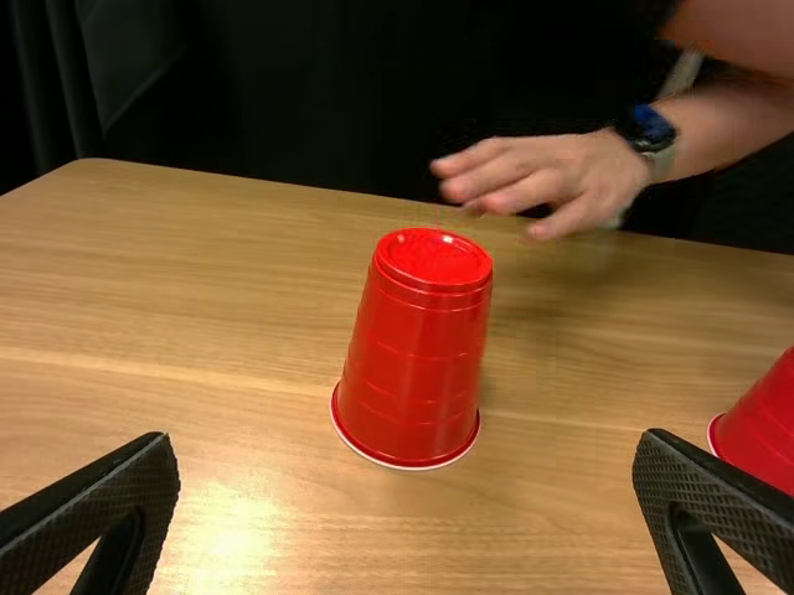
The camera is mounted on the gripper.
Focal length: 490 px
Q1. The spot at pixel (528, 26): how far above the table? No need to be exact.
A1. 21 centimetres.

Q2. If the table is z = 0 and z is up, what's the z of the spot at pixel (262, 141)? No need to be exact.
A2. 3 centimetres.

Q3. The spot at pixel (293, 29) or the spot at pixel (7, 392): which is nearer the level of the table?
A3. The spot at pixel (7, 392).

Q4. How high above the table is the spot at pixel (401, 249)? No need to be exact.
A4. 11 centimetres.

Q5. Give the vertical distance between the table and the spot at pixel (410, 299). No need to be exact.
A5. 10 centimetres.

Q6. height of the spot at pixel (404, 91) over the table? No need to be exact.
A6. 12 centimetres.

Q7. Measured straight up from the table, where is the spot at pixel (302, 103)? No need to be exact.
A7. 9 centimetres.

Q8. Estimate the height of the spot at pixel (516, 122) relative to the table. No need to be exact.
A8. 10 centimetres.

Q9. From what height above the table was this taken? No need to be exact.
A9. 23 centimetres.

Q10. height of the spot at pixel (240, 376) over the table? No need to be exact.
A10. 0 centimetres.

